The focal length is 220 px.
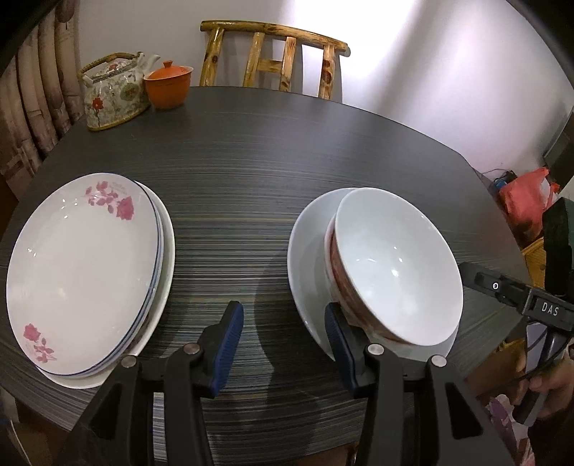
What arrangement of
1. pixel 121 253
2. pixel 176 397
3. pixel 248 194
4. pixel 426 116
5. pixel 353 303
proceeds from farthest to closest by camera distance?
pixel 426 116
pixel 248 194
pixel 121 253
pixel 353 303
pixel 176 397

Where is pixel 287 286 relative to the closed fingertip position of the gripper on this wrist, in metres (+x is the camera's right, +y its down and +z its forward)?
(0.004, -0.003, 0.048)

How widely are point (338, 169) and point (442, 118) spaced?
0.765m

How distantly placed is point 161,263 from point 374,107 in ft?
2.655

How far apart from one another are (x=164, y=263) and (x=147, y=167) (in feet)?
0.523

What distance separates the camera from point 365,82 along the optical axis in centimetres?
53.4

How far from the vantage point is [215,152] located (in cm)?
24.8

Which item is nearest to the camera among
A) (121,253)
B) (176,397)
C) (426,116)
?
(176,397)

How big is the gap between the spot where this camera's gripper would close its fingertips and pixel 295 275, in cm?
2.3

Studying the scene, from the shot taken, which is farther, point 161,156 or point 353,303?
point 161,156

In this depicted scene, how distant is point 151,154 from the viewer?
8.93 inches

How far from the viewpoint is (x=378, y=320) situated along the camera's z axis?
3.59 inches

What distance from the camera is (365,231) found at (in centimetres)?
15.5

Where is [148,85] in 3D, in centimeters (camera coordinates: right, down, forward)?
(-21.9, -26.5, 23.4)

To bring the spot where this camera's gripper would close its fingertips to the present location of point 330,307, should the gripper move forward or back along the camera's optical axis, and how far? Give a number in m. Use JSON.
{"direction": "back", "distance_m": 0.026}

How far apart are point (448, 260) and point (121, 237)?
267mm

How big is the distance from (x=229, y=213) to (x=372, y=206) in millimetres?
129

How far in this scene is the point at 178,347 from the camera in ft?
0.438

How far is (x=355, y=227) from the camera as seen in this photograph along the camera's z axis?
15.0 cm

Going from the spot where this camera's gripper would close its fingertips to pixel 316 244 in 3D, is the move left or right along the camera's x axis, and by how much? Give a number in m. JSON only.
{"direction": "right", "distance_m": 0.021}

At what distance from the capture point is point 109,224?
0.148m

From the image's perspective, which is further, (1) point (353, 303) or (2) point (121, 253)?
(2) point (121, 253)

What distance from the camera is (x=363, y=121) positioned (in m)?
0.417

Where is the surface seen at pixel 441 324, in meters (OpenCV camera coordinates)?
(0.100, 0.049, 0.106)

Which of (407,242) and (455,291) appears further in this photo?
(407,242)

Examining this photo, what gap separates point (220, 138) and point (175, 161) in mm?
75

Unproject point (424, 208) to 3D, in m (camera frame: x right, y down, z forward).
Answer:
(0.223, -0.061, 0.291)
